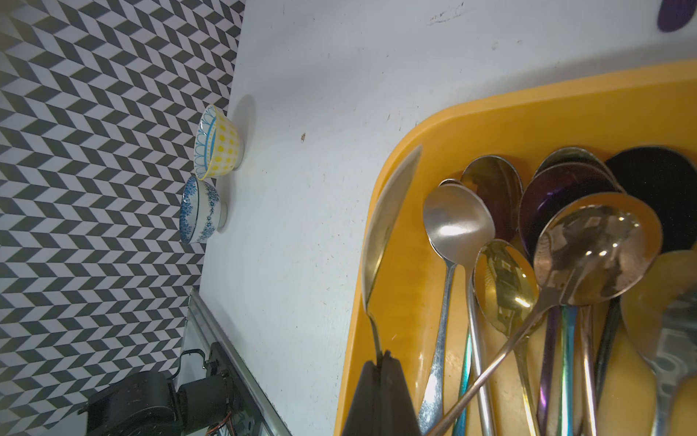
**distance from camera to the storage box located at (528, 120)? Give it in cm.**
10.5 cm.

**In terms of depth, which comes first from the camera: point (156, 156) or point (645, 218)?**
Point (645, 218).

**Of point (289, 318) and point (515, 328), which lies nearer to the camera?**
Point (515, 328).

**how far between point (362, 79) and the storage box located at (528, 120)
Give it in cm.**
19.0 cm.

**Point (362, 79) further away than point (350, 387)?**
Yes.

